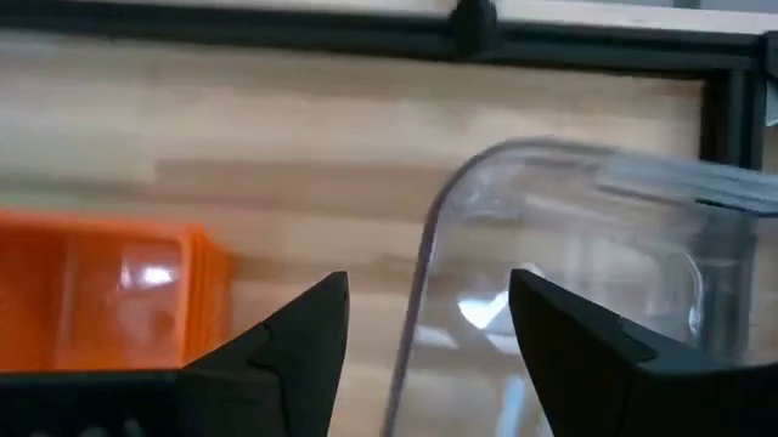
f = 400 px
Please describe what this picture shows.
The picture shows a close view from above of two dark gripper fingers over a clear plastic container, with an orange container to the left and a pale wooden surface beneath.
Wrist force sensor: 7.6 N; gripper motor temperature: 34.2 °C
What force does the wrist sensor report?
The wrist force sensor reports 7.6 N.
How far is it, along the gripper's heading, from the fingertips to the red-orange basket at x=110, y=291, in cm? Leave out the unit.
10.8
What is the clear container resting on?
A wooden-looking surface
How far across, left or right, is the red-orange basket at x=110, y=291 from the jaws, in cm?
18.4 to the left
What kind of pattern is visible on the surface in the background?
Wood-like bands in light and darker tan
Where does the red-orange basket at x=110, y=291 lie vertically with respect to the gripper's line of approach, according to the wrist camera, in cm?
6.9 down
